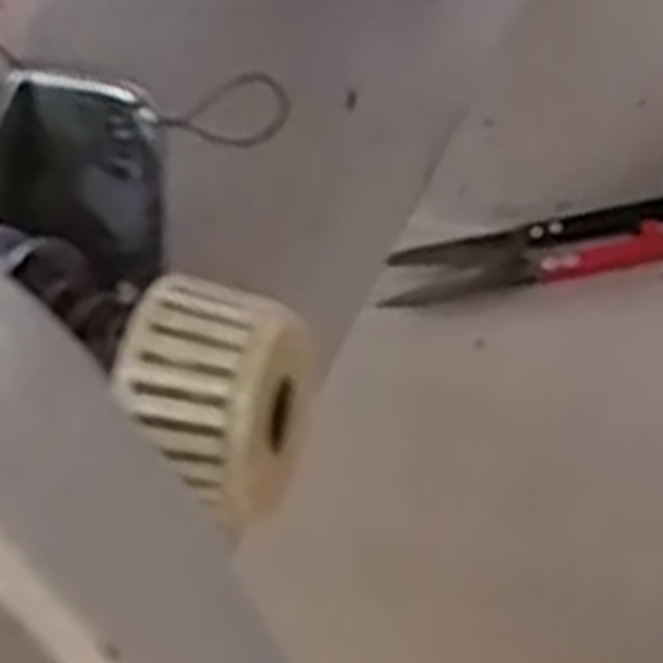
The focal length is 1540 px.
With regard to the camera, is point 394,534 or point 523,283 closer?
point 394,534

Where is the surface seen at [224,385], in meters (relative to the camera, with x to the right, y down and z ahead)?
(-0.006, 0.003, 0.093)

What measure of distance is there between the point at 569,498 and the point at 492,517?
19 mm

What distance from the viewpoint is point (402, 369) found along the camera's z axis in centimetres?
37.2

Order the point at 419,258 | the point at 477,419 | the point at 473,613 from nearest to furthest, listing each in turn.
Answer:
1. the point at 473,613
2. the point at 477,419
3. the point at 419,258

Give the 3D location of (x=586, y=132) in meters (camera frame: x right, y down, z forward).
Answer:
(0.064, -0.050, 0.386)

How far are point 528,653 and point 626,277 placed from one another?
11.1 centimetres

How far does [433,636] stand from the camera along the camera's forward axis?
0.324 meters

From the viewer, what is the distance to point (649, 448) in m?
0.357

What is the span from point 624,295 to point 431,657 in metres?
0.114

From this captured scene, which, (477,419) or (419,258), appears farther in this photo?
(419,258)

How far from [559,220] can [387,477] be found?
0.090 m

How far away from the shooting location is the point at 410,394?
0.366 m

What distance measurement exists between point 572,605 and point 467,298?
0.299 feet

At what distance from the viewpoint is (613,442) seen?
14.05 inches

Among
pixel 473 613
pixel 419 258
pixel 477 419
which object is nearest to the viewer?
pixel 473 613

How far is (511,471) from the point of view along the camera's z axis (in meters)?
0.350

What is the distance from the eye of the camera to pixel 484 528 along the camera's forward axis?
341mm

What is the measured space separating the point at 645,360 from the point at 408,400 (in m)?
0.060

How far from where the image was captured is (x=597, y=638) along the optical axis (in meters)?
0.322

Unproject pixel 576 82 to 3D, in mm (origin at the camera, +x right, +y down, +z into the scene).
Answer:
(59, -60, 372)

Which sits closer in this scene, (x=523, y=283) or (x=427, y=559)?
(x=427, y=559)

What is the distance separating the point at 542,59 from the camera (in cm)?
36.7
